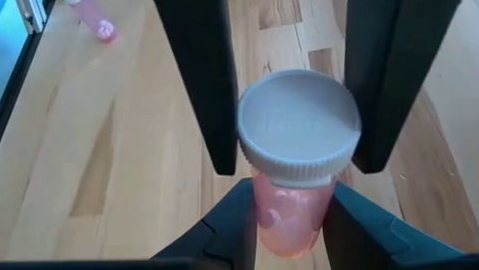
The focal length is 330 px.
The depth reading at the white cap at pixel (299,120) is 0.07 meters.
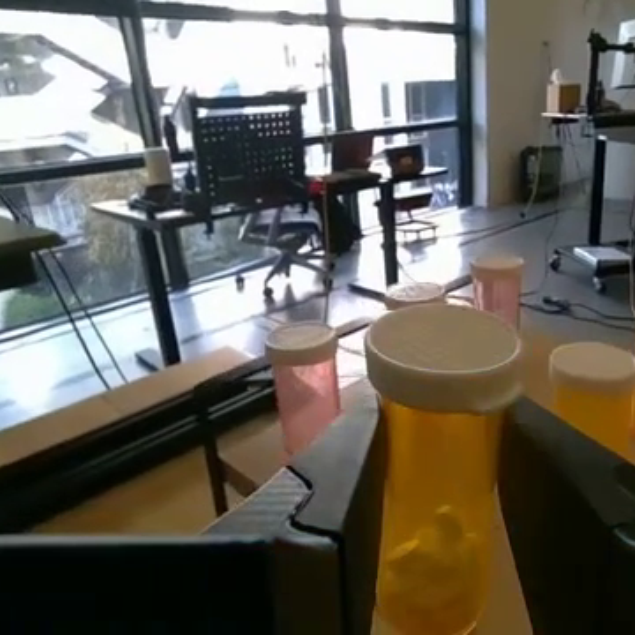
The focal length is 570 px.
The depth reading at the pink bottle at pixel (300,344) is 0.20 meters.
